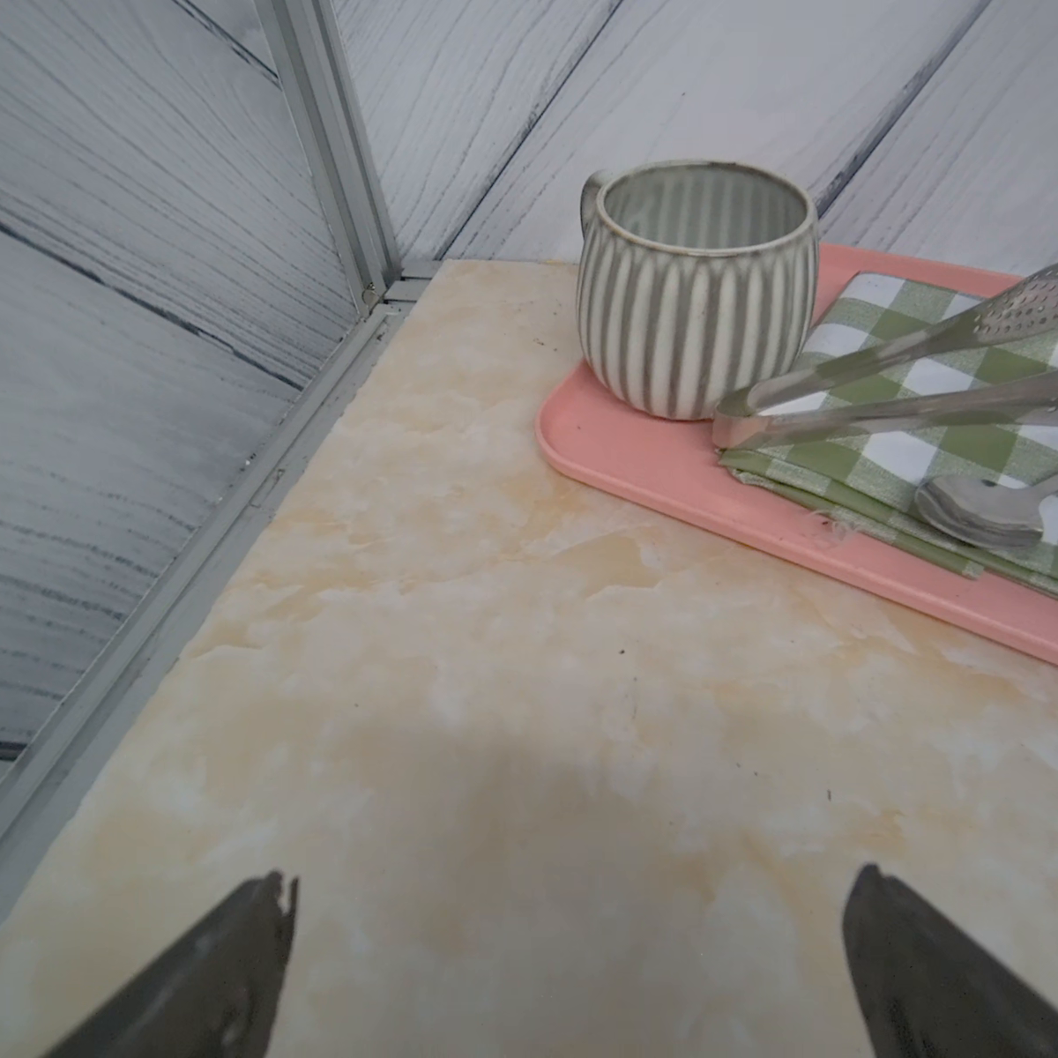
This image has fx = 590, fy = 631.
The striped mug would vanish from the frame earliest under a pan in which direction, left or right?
Left
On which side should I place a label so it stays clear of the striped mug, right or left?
Left
